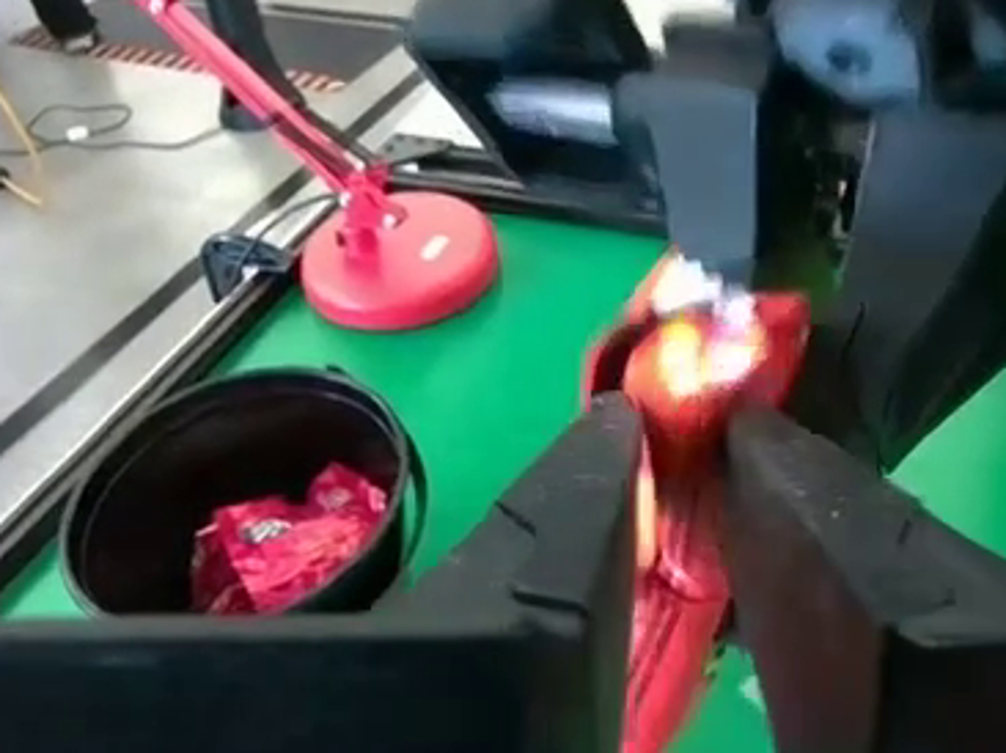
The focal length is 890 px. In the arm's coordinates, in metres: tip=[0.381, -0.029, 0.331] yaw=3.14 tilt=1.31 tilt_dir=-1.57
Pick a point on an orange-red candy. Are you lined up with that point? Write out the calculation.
Orange-red candy: at (680, 496)
Where the gripper would land, going straight down: (678, 479)
Offset right in the picture ≈ 0.000 m
Offset up in the picture ≈ -0.003 m
Picture right, in the arm's axes = (cos(yaw), sin(yaw)) = (cos(3.14), sin(3.14)) = (-1.000, 0.002)
Picture up, in the arm's axes = (-sin(yaw), cos(yaw)) = (-0.002, -1.000)
Move = offset right × picture right + offset up × picture up = 0.000 × (-1.000, 0.002) + (-0.003) × (-0.002, -1.000) = (0.000, 0.003) m
Goal = tip + move = (0.381, -0.029) + (0.000, 0.003) = (0.381, -0.026) m
Distance to move = √(0.000² + 0.003²) = 0.003 m
Lined up (within 0.02 m)? 0.003 < 0.02, so yes
